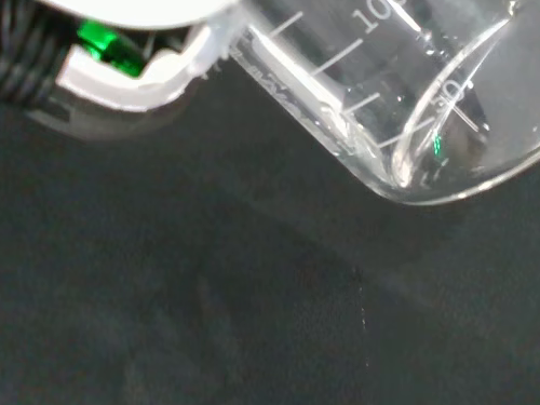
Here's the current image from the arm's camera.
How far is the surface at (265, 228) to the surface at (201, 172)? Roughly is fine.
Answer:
Roughly 3 cm
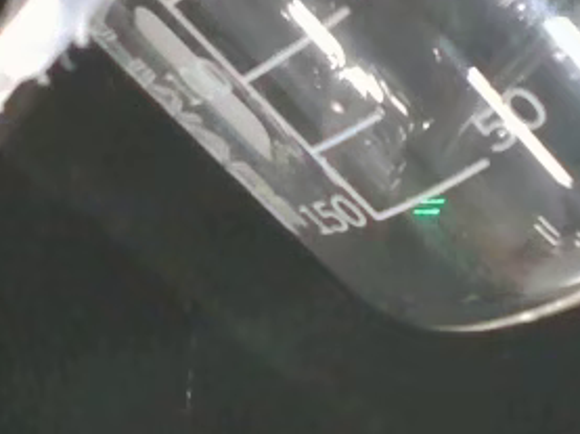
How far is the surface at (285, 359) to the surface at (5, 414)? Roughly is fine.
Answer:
Roughly 7 cm
